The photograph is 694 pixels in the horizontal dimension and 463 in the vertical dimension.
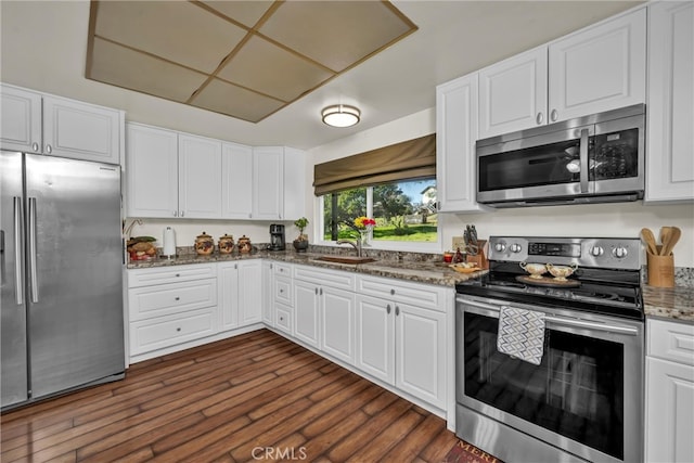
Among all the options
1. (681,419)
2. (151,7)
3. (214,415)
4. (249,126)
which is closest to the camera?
(681,419)

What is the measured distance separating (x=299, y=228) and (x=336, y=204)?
65 centimetres

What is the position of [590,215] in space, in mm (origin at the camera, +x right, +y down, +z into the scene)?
(1496, -100, 1868)

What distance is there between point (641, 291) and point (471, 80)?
1.55m

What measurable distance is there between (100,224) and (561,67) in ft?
10.9

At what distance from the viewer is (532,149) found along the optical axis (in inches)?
70.9

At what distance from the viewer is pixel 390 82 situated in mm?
2221

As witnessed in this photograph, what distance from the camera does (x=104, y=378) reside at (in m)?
2.43

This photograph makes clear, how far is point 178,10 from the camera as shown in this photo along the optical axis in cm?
144

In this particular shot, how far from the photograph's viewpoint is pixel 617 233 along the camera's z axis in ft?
5.85

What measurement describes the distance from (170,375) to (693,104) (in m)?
3.70

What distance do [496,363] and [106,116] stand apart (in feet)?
11.2

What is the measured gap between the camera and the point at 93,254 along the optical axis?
2.36m

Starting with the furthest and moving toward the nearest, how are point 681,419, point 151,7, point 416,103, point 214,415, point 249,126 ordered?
1. point 249,126
2. point 416,103
3. point 214,415
4. point 151,7
5. point 681,419

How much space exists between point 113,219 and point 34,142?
73cm

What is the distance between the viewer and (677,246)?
1.62m

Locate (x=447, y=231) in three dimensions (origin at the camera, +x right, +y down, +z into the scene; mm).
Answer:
(854, 0, 2586)

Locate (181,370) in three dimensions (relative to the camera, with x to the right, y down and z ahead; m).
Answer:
(-1.44, 1.21, 2.64)

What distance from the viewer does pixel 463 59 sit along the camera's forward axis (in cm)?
192

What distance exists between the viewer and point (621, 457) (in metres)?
1.27

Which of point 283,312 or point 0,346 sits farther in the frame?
point 283,312

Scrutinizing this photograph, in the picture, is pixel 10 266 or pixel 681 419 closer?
pixel 681 419
